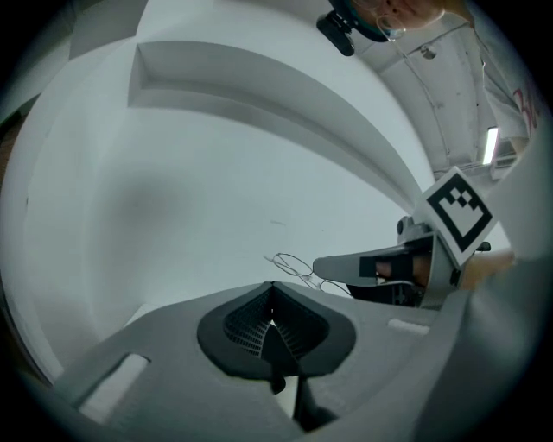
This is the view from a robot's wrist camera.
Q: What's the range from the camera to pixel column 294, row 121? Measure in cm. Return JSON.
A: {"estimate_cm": 42.3}
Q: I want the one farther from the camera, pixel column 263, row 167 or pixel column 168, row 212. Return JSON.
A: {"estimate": "pixel column 263, row 167"}
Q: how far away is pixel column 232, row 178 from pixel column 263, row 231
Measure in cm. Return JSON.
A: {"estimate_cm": 17.3}
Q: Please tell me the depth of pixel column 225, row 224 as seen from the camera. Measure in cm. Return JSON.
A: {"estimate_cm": 32.5}
